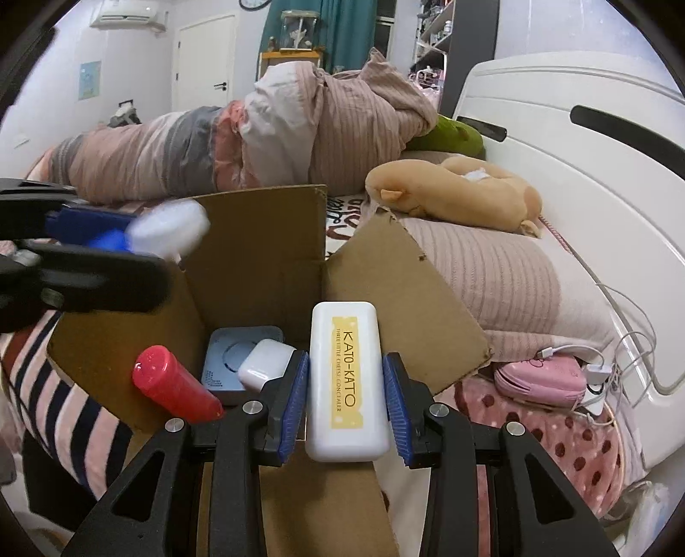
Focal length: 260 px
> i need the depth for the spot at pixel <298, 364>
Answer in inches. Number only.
4.2
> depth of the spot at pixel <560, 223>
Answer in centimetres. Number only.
40.9
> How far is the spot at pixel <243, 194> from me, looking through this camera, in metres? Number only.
0.180
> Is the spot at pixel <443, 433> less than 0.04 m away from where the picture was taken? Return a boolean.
false
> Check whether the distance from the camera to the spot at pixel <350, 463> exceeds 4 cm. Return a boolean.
true
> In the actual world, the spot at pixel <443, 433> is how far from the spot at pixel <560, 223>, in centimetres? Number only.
59.1
